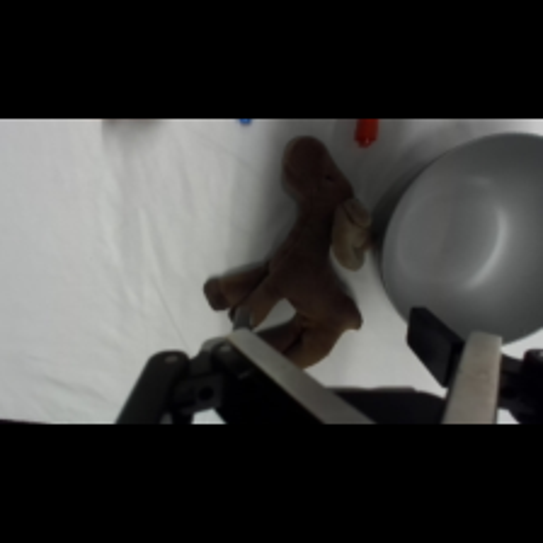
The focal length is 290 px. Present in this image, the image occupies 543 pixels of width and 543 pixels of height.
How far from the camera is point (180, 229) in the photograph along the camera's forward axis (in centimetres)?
29.4

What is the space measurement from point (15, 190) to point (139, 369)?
8.67 inches

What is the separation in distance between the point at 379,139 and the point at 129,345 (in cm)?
33.5

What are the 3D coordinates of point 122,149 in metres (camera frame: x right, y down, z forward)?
(-0.140, -0.118, 0.273)

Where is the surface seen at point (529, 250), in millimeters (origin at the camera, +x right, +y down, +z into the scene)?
(241, -23, 275)

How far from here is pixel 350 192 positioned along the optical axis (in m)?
0.25

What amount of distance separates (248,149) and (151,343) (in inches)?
9.11

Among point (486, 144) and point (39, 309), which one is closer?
point (486, 144)

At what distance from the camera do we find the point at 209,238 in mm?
296

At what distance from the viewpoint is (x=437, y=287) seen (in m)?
0.30

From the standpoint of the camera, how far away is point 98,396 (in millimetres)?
347

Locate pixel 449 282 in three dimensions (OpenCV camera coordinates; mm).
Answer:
(179, 7, 297)

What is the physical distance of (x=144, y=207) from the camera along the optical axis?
0.944 ft

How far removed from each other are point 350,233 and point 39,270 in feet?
1.03

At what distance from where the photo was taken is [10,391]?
0.34 m

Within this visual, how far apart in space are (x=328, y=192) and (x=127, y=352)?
0.909ft

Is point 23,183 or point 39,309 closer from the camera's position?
point 23,183

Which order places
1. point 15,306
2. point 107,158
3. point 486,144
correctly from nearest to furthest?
1. point 486,144
2. point 107,158
3. point 15,306

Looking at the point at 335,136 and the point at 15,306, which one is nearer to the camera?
the point at 335,136

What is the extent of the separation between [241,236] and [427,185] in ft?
0.61

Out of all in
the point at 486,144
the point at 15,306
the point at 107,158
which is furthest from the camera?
the point at 15,306

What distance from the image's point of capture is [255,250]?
11.79 inches

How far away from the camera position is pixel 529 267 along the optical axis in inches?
10.82
